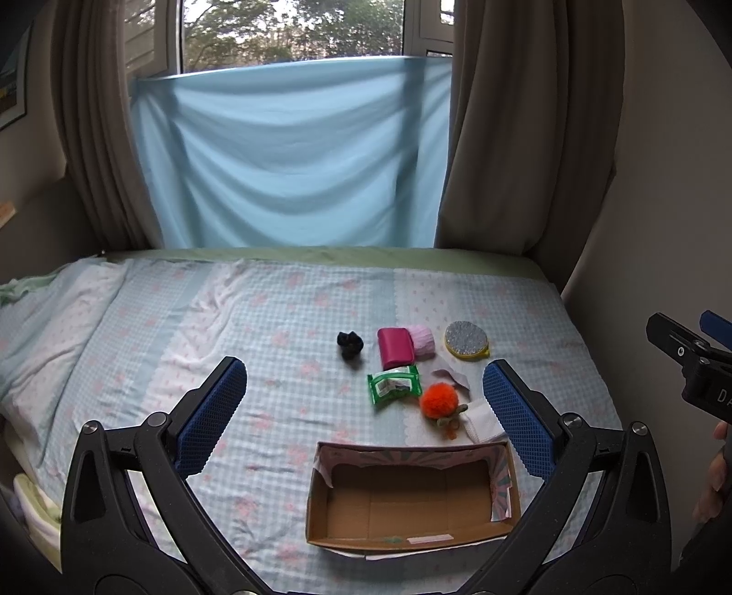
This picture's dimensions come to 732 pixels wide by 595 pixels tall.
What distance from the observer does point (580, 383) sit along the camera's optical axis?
52.5 centimetres

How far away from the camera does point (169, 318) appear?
0.67 metres

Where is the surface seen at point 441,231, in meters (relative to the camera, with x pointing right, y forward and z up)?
(0.263, 0.951, 0.172)

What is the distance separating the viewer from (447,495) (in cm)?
38.2

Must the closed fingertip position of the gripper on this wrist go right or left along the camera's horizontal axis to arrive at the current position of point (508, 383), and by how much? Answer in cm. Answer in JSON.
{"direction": "right", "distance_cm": 5.4}

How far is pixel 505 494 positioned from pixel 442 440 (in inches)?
6.99

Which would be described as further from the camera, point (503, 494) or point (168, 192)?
point (168, 192)

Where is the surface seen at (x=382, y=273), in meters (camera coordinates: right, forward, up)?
(0.047, 0.824, 0.020)

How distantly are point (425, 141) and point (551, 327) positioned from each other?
746mm

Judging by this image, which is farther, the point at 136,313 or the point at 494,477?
the point at 136,313

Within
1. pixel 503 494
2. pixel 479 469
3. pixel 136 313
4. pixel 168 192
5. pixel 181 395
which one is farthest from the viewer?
pixel 168 192

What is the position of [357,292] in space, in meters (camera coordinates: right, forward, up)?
(-0.024, 0.771, -0.032)

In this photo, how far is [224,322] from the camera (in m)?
0.67

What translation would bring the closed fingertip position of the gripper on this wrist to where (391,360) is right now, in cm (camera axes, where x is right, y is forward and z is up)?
(5.4, 44.2, -13.2)

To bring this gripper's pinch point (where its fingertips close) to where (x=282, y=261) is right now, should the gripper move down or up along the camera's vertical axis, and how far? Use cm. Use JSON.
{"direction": "up", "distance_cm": 9.5}

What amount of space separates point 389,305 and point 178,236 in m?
1.09

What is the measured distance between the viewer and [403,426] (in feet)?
1.64

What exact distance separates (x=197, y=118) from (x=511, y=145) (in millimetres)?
1096

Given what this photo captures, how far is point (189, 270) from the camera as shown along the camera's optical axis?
2.713 ft

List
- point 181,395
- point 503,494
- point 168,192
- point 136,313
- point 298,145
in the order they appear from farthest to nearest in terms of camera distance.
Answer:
point 168,192 > point 298,145 > point 136,313 > point 181,395 > point 503,494

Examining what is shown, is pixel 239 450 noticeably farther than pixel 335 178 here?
No

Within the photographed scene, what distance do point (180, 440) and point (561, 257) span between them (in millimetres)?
1135

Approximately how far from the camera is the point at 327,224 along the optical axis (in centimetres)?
111.9

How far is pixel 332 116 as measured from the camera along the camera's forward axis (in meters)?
0.85

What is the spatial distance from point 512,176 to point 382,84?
0.52 metres

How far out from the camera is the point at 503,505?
12.30 inches

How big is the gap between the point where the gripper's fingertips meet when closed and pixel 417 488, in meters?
0.44
